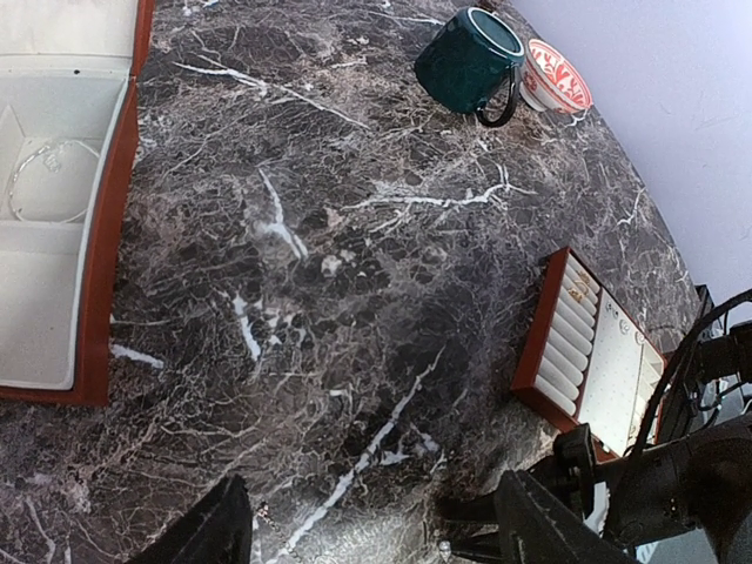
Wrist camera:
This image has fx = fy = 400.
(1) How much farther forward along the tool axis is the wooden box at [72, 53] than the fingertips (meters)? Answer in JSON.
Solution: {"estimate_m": 0.139}
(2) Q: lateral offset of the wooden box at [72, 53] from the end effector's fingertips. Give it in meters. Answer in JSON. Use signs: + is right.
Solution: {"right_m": -0.173}
